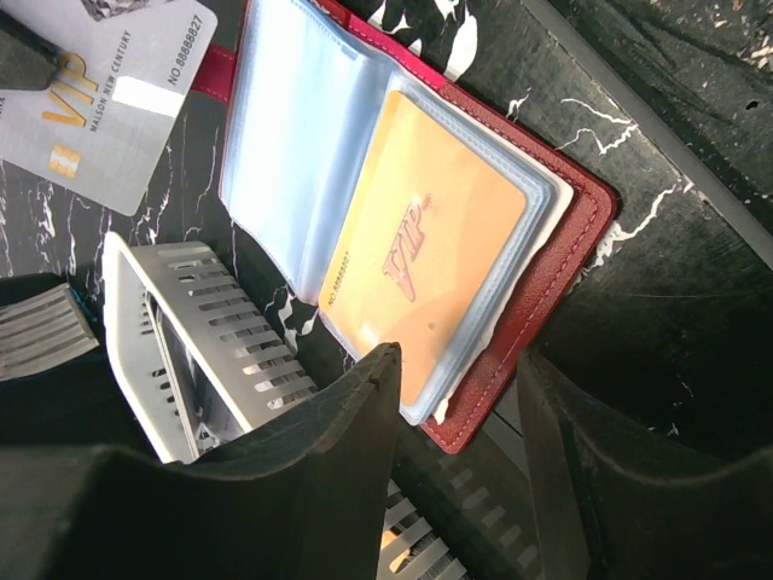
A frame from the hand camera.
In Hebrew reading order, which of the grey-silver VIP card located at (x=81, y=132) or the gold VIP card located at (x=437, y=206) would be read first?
the gold VIP card

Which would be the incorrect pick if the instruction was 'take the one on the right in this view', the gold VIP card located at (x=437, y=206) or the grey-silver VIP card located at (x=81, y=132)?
the grey-silver VIP card

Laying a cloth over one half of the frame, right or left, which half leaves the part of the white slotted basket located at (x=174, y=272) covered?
left

